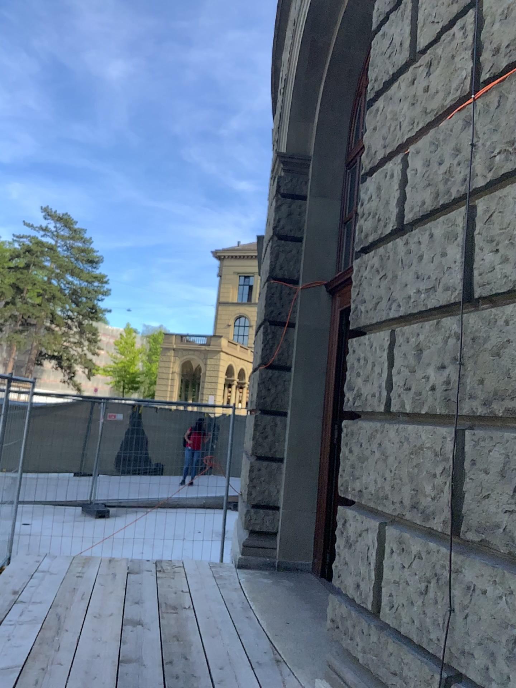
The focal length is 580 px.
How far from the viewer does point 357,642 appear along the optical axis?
9.82 ft

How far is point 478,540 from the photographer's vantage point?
227 centimetres

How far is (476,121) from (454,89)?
336mm

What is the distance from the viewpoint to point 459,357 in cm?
252

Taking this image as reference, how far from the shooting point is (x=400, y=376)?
2959 mm

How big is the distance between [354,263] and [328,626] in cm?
217

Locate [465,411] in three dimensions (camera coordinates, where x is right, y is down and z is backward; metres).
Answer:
(0.88, 0.32, -2.44)

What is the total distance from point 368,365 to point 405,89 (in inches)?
63.3

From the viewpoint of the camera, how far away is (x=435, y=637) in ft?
7.97

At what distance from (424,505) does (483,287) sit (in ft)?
3.32

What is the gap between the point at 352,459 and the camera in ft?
11.0

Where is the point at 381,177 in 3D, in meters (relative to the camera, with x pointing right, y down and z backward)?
(0.75, -0.96, -3.46)

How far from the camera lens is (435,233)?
2836 millimetres

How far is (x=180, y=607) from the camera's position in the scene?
459cm

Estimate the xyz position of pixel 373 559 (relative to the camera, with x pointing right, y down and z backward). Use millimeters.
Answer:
(599, 1142, -2959)

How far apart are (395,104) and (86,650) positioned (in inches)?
153

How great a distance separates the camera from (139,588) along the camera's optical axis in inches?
196
